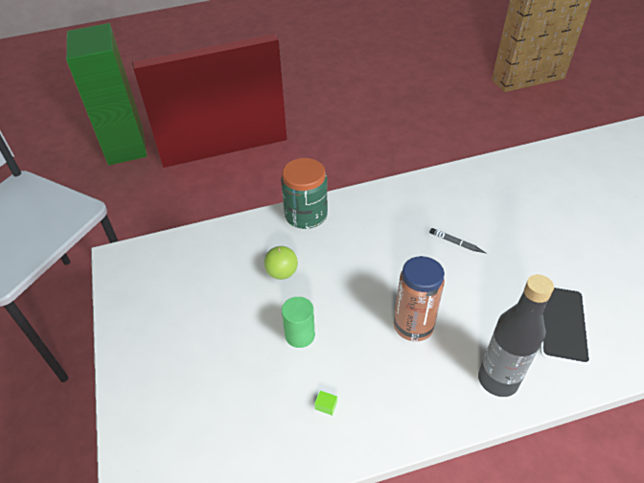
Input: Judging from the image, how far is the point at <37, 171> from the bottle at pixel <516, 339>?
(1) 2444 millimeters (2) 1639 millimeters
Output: 1
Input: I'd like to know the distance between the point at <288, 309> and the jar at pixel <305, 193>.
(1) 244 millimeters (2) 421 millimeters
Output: 1
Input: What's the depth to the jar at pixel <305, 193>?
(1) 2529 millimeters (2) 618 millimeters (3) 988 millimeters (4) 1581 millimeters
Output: 3
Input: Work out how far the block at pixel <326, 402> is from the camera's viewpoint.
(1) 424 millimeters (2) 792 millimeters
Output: 2
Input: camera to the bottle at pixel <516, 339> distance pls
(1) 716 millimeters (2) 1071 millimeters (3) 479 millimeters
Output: 1
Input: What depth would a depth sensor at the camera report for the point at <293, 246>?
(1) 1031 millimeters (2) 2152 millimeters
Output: 1
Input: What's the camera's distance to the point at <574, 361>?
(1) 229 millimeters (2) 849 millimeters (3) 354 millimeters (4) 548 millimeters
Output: 2
